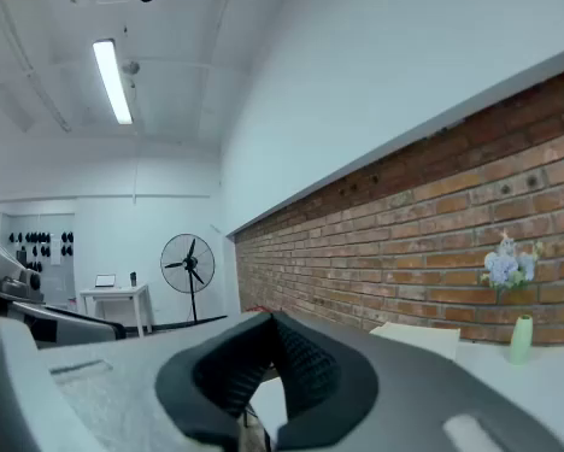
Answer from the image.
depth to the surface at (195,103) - 210.1 cm
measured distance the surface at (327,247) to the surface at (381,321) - 46.6 cm
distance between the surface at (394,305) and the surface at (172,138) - 373.6 cm
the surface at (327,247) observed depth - 100.9 cm
